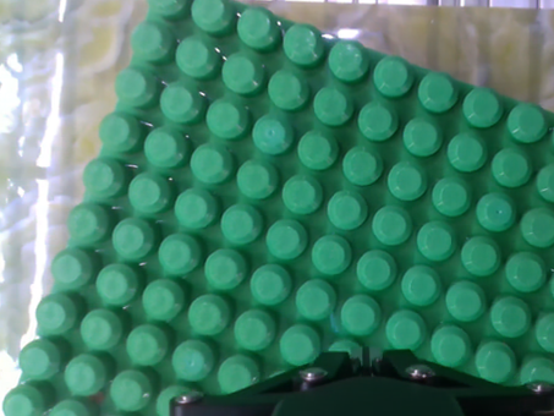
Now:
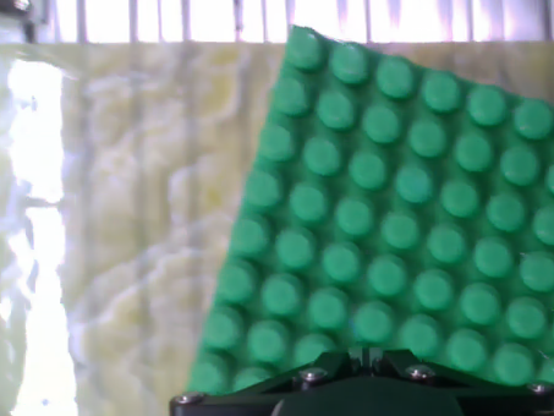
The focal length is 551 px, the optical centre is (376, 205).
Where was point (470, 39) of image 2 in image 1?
[354, 1]
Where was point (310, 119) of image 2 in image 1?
[171, 66]
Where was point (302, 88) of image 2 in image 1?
[160, 34]
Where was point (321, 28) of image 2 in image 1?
out of view
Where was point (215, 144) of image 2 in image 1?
[94, 94]
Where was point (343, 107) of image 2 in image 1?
[201, 54]
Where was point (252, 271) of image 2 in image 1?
[107, 215]
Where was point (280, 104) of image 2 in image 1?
[141, 51]
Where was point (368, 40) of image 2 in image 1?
out of view
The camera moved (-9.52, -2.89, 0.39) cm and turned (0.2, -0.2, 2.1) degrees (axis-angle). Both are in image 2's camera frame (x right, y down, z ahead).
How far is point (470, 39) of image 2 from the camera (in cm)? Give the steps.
Same point in image 1: (354, 1)
Lens distortion: small
Without the rotation = (354, 1) rotated by (-0.2, 0.2, -2.1) degrees = (349, 4)
Shift in x = 349 - 470 = -121 px
Pixels from centre = 349 - 376 = -27 px
Depth = (focal length · move right - pixels from centre · move ahead) / shift = (551 · (-9.52) - (-27) · 0.39) / (-121) = (-5245.52 - (-10.53)) / (-121) = -5234.99 / (-121) = 43.3 cm
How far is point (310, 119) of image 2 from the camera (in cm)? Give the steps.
Same point in image 1: (171, 66)
Lens distortion: small
Without the rotation = (171, 66) rotated by (-0.2, 0.2, -2.1) degrees = (168, 76)
Shift in x = 168 - 310 = -142 px
Pixels from centre = 168 - 376 = -208 px
Depth = (focal length · move right - pixels from centre · move ahead) / shift = (551 · (-9.52) - (-208) · 0.39) / (-142) = (-5245.52 - (-81.12)) / (-142) = -5164.4 / (-142) = 36.4 cm
